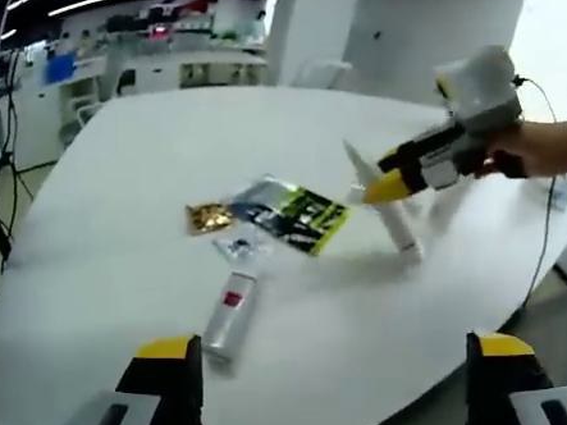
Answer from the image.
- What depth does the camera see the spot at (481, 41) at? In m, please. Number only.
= 1.605
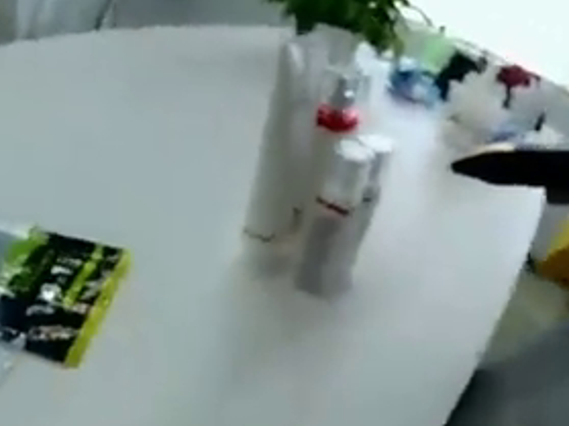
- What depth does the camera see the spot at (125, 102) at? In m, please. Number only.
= 0.619
